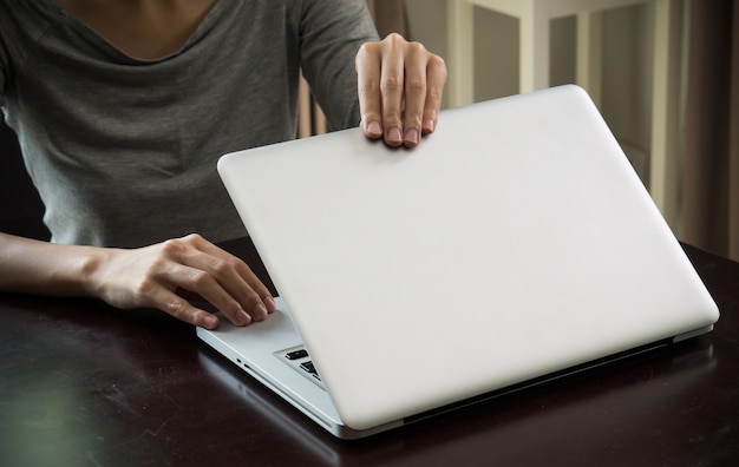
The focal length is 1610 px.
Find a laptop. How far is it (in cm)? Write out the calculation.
Location: (452, 262)
Endpoints: (197, 329), (672, 234)
Apparent span = √((672 − 197)² + (329 − 234)²) = 484 px
Real span ≈ 37.0 cm
Depth = focal length × real span / apparent span = 1610 × 37.0 / 484 = 123.1 cm
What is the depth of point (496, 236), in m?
1.243
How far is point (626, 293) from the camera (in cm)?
125.4
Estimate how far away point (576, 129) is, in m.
1.333
